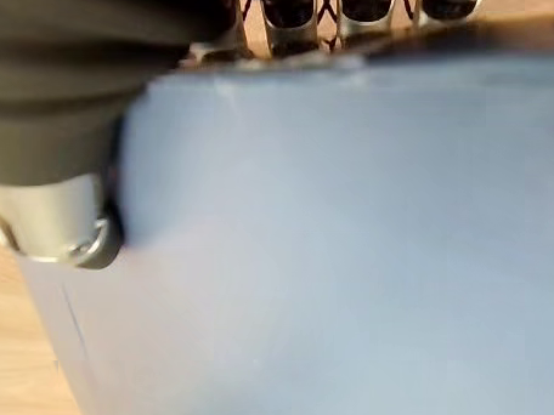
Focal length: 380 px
point column 332, row 231 z-depth (cm) = 8
point column 454, row 310 camera distance (cm) = 7
depth at point column 167, row 253 (cm) = 11
